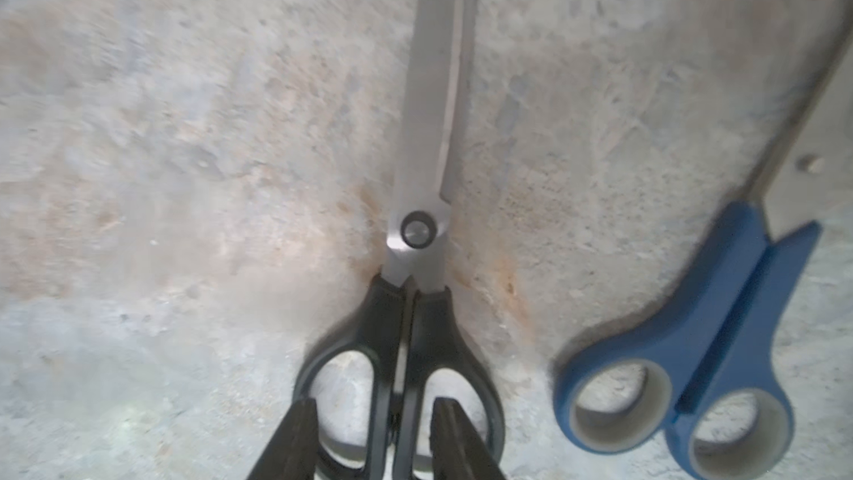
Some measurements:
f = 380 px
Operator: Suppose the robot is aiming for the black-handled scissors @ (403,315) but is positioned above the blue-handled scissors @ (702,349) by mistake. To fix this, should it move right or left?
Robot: Left.
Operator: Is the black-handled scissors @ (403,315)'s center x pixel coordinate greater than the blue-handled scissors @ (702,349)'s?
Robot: No.
